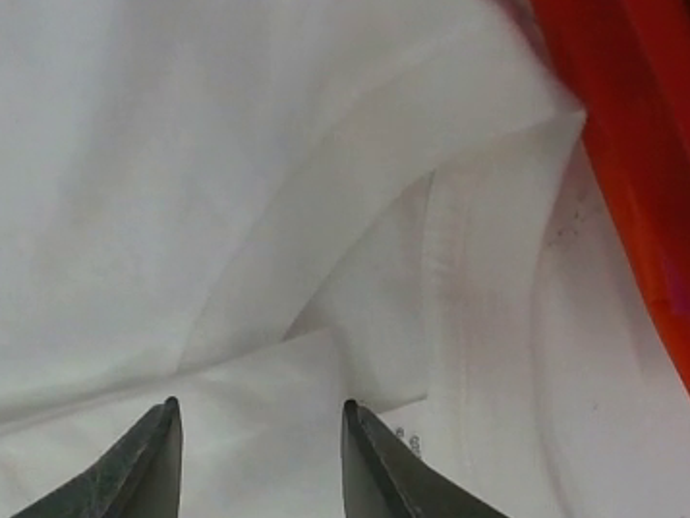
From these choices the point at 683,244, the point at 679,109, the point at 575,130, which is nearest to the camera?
the point at 679,109

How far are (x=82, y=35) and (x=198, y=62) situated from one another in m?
0.03

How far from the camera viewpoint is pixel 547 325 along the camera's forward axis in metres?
0.19

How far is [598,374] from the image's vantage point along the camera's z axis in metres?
0.20

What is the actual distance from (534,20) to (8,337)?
0.15 meters

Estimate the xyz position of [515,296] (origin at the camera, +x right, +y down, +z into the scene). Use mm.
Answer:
(42, 10, 191)

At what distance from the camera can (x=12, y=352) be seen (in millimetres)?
185

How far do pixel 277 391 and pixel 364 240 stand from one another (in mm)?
44

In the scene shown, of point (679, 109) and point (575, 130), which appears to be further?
point (575, 130)

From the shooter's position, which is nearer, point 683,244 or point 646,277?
point 683,244

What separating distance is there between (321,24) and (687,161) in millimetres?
86

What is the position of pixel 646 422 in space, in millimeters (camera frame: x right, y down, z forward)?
(76, 42, 196)

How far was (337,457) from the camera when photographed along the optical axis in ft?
0.63

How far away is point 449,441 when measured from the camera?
193 mm

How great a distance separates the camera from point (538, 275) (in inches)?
7.55

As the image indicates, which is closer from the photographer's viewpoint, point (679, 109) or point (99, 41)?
point (679, 109)

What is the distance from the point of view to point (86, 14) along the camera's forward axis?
0.18m

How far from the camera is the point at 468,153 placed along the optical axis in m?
0.18

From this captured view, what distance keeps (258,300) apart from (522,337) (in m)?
0.07

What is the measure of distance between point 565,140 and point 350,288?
6.0cm

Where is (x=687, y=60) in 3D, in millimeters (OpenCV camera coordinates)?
(55, -32, 131)

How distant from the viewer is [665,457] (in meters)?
0.20

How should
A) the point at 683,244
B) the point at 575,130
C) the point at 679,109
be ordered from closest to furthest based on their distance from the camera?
the point at 679,109 → the point at 683,244 → the point at 575,130
